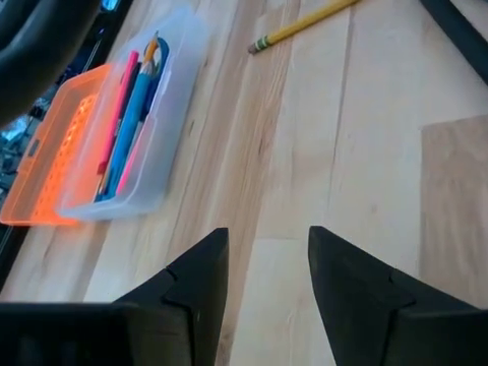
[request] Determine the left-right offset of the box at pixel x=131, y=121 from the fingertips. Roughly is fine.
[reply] 12 centimeters left
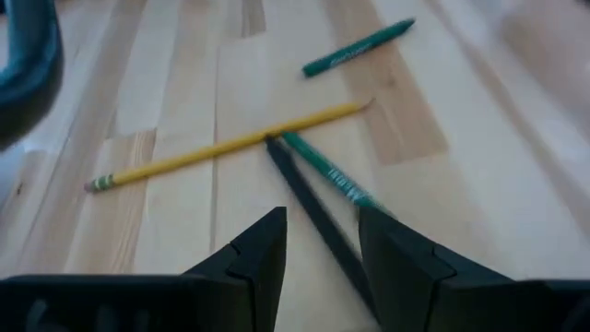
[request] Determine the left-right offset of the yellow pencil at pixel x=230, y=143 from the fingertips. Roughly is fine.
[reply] 5 centimeters left
